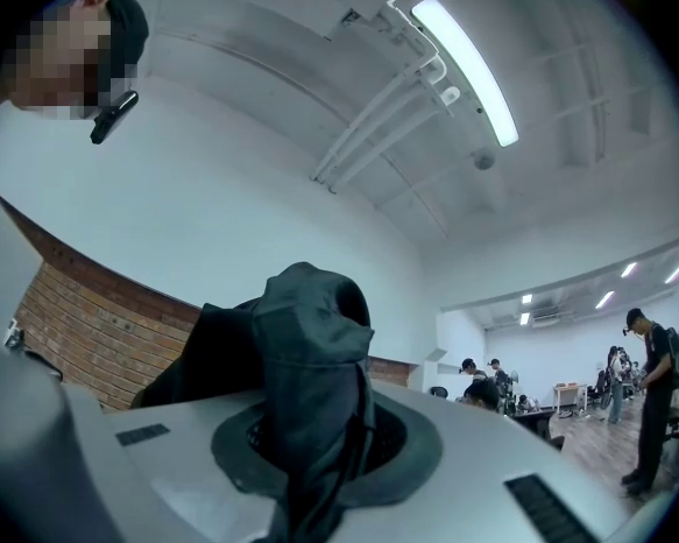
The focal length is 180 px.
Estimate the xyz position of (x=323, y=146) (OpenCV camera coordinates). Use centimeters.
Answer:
(-14.8, -119.6, 149.6)

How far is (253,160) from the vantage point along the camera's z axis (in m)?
1.137

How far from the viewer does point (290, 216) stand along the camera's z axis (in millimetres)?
1220

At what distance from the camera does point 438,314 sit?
1.942 meters

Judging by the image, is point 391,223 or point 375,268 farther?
point 391,223

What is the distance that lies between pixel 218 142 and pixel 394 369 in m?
2.552

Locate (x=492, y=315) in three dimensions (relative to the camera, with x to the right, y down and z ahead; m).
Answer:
(3.659, 0.973, 3.367)

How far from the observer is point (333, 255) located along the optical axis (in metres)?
1.380

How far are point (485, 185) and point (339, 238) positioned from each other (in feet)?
5.869

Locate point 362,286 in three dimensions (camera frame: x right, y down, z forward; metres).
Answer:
(0.201, 0.125, 1.497)

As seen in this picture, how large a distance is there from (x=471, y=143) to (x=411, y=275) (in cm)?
156.5

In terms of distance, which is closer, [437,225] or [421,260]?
[437,225]

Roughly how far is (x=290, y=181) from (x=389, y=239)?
1252 millimetres

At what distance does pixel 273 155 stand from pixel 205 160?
21.37 inches

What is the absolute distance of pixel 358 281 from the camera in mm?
1479

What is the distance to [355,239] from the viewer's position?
161.1 centimetres

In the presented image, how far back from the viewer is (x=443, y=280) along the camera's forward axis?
2070 mm

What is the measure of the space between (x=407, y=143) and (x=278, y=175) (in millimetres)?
1154

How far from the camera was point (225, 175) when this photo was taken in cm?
97.1

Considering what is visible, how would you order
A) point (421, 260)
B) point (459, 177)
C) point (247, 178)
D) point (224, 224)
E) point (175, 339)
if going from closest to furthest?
point (175, 339), point (224, 224), point (247, 178), point (459, 177), point (421, 260)

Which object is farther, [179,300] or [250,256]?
[250,256]

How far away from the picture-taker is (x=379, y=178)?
172.4cm

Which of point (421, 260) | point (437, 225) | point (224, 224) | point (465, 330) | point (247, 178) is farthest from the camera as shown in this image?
point (465, 330)
